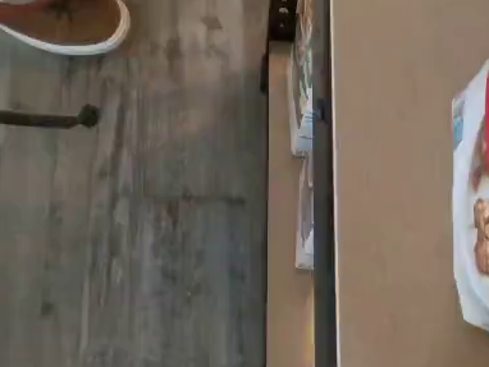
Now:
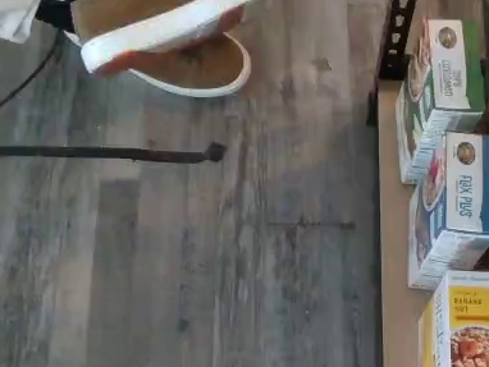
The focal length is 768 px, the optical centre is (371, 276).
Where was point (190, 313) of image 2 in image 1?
[55, 296]
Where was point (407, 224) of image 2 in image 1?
[296, 199]
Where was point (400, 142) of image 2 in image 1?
[290, 110]
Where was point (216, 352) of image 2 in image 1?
[84, 337]
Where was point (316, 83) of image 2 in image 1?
[205, 44]
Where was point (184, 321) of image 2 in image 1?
[49, 304]
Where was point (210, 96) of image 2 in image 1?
[83, 54]
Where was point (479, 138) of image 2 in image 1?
hidden
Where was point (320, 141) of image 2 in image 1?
[208, 107]
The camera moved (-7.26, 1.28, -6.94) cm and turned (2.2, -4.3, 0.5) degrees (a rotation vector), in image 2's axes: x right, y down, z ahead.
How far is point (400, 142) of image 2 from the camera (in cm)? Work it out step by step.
Match in image 1: (290, 110)
Lens distortion: small
With the camera's turn undone = (290, 110) rotated by (-2.2, 4.3, -0.5) degrees = (347, 142)
Disparity in x = 347 − 400 = -53 px
Pixels from centre = 347 − 371 = -24 px
Depth = (focal length × move right − pixels from centre × move ahead) ÷ disparity = (768 × (-7.26) − (-24) × (-6.94)) ÷ (-53) = (-5575.68 − 166.56) ÷ (-53) = -5742.24 ÷ (-53) = 108.3 cm
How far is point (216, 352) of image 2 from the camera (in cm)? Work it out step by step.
Match in image 1: (84, 337)
Lens distortion: small
With the camera's turn undone = (84, 337) rotated by (-2.2, 4.3, -0.5) degrees = (148, 367)
Disparity in x = 148 − 216 = -68 px
Pixels from centre = 148 − 371 = -223 px
Depth = (focal length × move right − pixels from centre × move ahead) ÷ disparity = (768 × (-7.26) − (-223) × (-6.94)) ÷ (-68) = (-5575.68 − 1547.62) ÷ (-68) = -7123.3 ÷ (-68) = 104.8 cm
